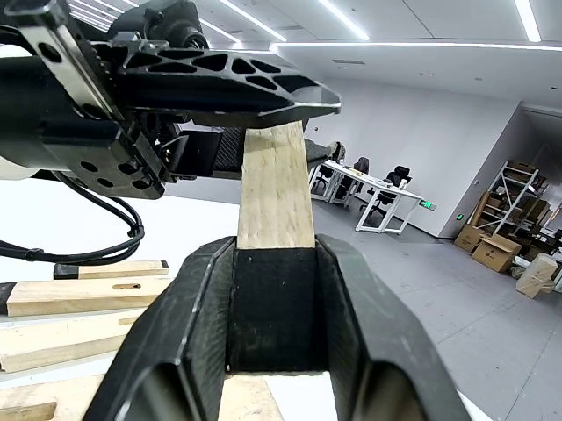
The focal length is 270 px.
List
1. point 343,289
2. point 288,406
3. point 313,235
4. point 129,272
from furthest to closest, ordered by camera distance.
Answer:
point 129,272 > point 288,406 > point 313,235 > point 343,289

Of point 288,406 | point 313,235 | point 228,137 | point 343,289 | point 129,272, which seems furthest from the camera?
point 129,272

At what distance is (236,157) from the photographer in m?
0.15

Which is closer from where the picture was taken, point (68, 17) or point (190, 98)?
point (68, 17)

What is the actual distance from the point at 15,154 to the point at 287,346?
5.37 inches

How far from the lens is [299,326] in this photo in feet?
0.25

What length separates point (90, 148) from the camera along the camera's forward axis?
0.309ft

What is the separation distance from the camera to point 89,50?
82mm

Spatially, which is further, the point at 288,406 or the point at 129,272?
the point at 129,272

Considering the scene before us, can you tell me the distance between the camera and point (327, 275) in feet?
0.24

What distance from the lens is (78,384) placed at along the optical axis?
0.21m

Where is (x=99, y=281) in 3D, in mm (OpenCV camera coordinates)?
(-213, 66, 319)

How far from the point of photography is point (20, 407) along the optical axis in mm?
178

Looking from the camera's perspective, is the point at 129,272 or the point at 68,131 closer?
the point at 68,131

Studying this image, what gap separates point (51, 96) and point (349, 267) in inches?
4.75

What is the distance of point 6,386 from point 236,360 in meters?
0.27

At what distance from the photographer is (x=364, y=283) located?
0.200 feet

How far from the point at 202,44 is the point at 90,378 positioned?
26.1cm

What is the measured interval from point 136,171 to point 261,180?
0.05 m

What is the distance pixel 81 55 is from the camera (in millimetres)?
78

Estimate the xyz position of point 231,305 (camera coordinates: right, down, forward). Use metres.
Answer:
(-0.014, 0.023, 0.078)

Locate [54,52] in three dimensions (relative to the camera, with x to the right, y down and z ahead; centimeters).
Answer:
(-6.3, -5.0, 7.4)
